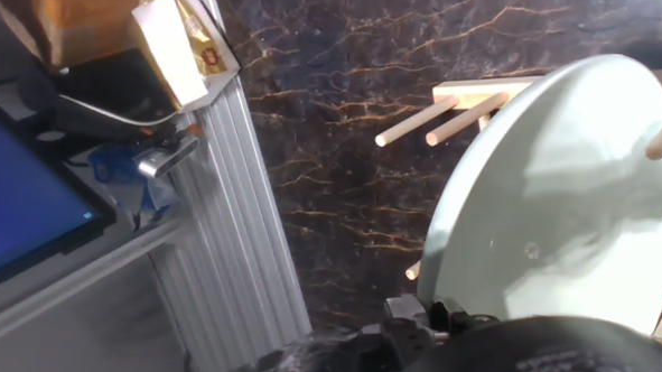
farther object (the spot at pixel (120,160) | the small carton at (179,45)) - The spot at pixel (120,160).
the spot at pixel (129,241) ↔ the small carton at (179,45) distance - 13.8 inches.
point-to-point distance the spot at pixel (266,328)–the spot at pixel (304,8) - 19.7 inches.
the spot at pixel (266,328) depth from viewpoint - 31.1 inches.
